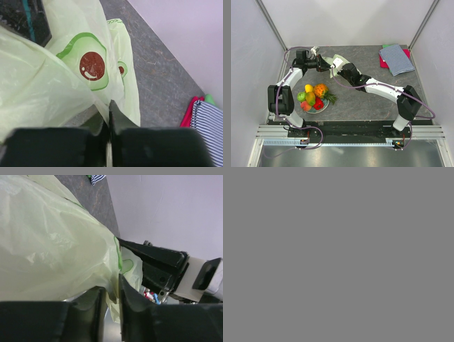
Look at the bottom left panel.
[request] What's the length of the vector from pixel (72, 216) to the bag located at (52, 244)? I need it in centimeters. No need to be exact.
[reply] Around 4 cm, point to point.
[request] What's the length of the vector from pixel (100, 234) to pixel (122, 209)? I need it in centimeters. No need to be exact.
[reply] Around 71 cm, point to point.
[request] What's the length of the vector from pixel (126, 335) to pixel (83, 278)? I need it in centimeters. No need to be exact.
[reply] Around 6 cm, point to point.
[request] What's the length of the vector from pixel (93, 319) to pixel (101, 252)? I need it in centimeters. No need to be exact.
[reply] Around 8 cm, point to point.
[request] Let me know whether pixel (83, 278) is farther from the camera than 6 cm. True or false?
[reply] True
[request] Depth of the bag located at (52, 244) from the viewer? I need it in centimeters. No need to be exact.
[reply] 13 cm, roughly.
